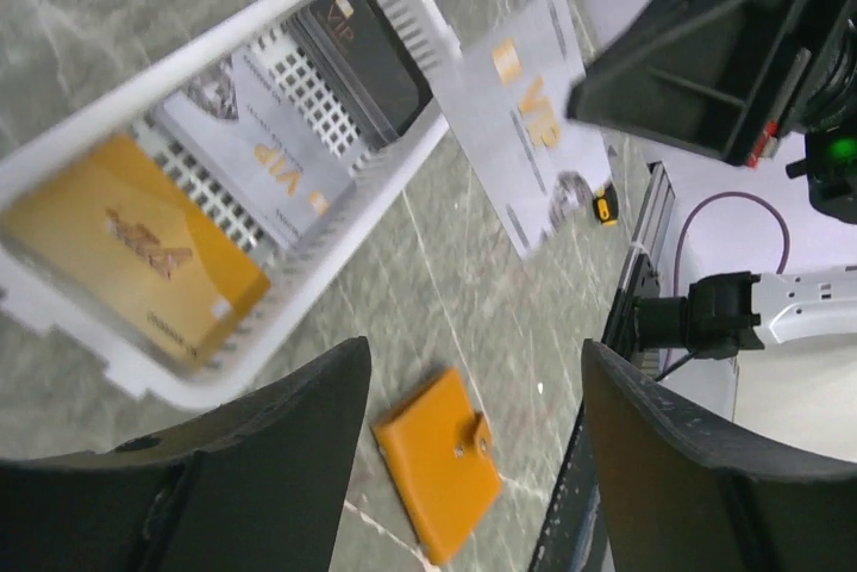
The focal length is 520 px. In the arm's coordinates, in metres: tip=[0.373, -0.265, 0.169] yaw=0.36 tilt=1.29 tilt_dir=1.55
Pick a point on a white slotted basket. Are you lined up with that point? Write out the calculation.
White slotted basket: at (38, 306)
Where the gripper would land if lowered straight down: (271, 362)
Error right in the picture ≈ -0.080 m
Error up in the picture ≈ 0.012 m
Picture right, in the arm's axes = (cos(yaw), sin(yaw)) = (cos(0.36), sin(0.36)) = (0.936, 0.352)
Picture up, in the arm's axes = (-sin(yaw), cos(yaw)) = (-0.352, 0.936)
Move = error right · picture right + error up · picture up = -0.080 · (0.936, 0.352) + 0.012 · (-0.352, 0.936) = (-0.079, -0.017) m
Target = tip + move = (0.373, -0.265) + (-0.079, -0.017) = (0.294, -0.282) m
Length of the move = √((-0.079)² + (-0.017)²) = 0.081 m
Lined up (within 0.02 m)? 0.081 ≥ 0.02, so no
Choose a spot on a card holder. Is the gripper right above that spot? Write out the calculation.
Card holder: at (435, 434)
Where the gripper would land if lowered straight down: (271, 362)
Error right in the picture ≈ 0.130 m
Error up in the picture ≈ -0.036 m
Picture right, in the arm's axes = (cos(yaw), sin(yaw)) = (cos(0.36), sin(0.36)) = (0.936, 0.352)
Picture up, in the arm's axes = (-sin(yaw), cos(yaw)) = (-0.352, 0.936)
Move = error right · picture right + error up · picture up = 0.130 · (0.936, 0.352) + (-0.036) · (-0.352, 0.936) = (0.134, 0.012) m
Target = tip + move = (0.373, -0.265) + (0.134, 0.012) = (0.507, -0.253) m
Length of the move = √(0.134² + 0.012²) = 0.135 m
Lined up (within 0.02 m)? 0.135 ≥ 0.02, so no
